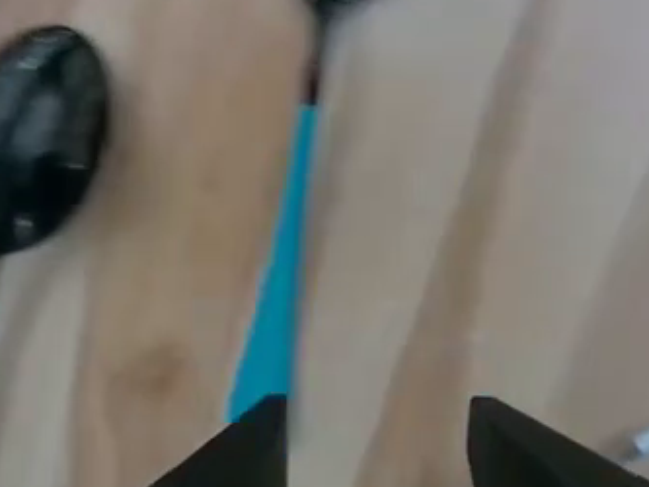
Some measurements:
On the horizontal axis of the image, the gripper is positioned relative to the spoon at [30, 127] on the right.
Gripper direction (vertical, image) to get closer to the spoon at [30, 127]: up.
